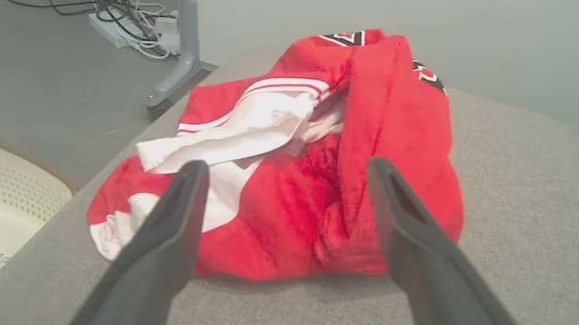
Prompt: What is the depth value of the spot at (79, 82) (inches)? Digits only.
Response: 40.9

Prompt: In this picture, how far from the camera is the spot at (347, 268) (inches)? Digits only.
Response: 9.6

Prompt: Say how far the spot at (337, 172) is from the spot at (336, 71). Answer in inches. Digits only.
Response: 3.4

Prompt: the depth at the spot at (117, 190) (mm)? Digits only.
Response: 277

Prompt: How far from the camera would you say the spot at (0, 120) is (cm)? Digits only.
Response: 92.9

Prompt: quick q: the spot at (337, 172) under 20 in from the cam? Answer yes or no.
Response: Yes.

